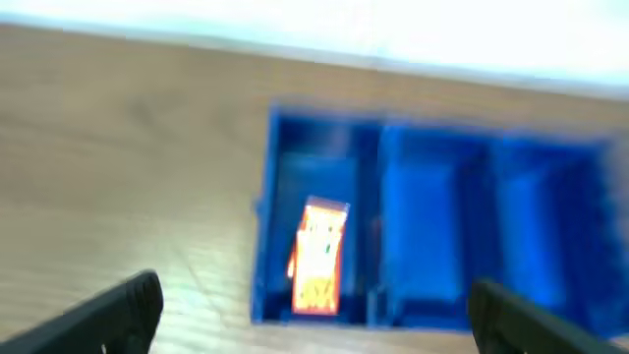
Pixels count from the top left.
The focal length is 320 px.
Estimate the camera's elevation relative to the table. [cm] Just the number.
31.4
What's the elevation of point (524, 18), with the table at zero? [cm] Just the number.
10.5
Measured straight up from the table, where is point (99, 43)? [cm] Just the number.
0.0
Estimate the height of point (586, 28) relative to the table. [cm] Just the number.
10.6
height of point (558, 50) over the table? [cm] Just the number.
7.5
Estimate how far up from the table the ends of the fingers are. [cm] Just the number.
21.2
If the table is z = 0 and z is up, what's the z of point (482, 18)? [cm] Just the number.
10.0
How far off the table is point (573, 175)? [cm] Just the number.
6.8
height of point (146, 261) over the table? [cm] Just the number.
0.0
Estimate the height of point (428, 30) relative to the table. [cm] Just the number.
7.6
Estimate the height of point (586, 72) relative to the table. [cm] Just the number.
5.5
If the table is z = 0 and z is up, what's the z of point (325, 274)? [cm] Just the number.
5.0
